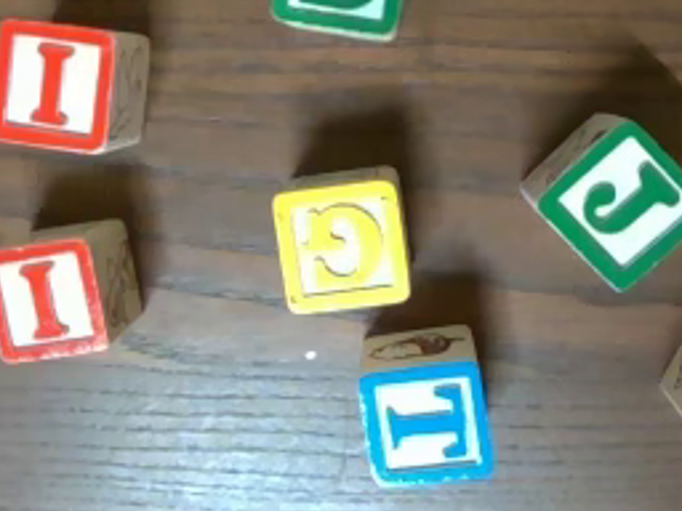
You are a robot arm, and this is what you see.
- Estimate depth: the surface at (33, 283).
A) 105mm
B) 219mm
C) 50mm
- B)
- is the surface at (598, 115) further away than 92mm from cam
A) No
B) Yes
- B)
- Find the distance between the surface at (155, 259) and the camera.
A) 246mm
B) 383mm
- A)
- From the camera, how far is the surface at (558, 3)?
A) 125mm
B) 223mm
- B)
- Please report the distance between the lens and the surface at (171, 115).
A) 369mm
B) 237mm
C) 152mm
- B)
